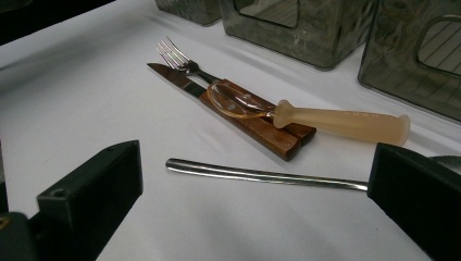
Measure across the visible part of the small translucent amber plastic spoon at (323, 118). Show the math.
Actual size ≈ 13.3 cm
Edges: (210, 99), (407, 133)
Apparent size = √((407 - 210)² + (133 - 99)²) = 200 px
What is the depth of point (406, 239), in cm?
11.4
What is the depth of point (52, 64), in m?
0.33
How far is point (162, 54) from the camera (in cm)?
28.5
